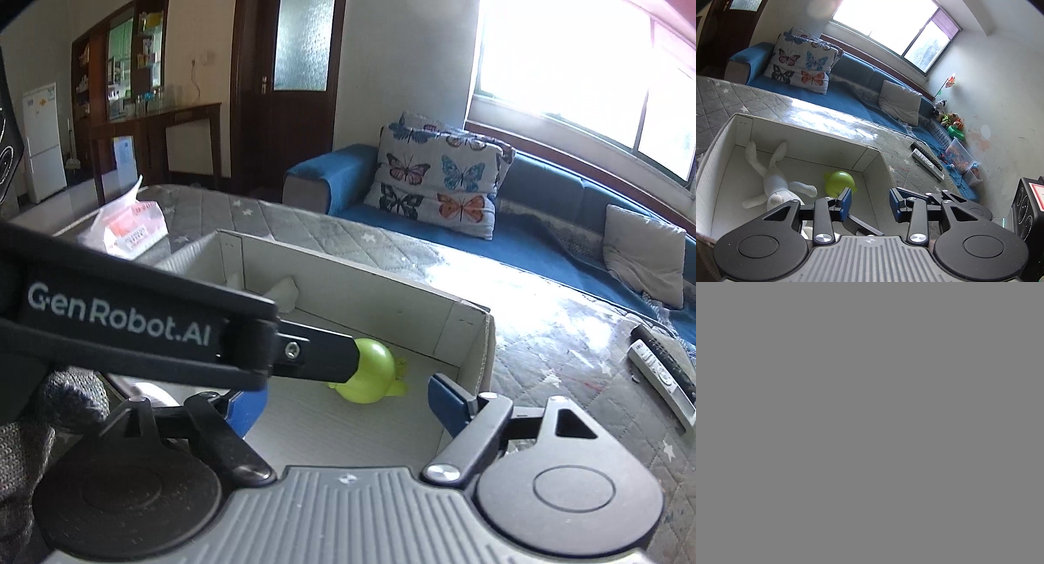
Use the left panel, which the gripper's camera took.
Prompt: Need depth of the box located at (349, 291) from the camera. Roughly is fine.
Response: The camera is separated from the box located at (349, 291) by 29 centimetres.

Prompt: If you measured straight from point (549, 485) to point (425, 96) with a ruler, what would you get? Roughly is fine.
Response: Between point (549, 485) and point (425, 96), the distance is 190 centimetres.

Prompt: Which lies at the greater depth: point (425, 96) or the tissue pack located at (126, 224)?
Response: Comparing point (425, 96) with the tissue pack located at (126, 224), the object at greater depth is point (425, 96).

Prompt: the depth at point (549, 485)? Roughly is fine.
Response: Point (549, 485) lies at roughly 5 centimetres from the camera.

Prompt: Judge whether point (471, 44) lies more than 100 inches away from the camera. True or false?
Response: False

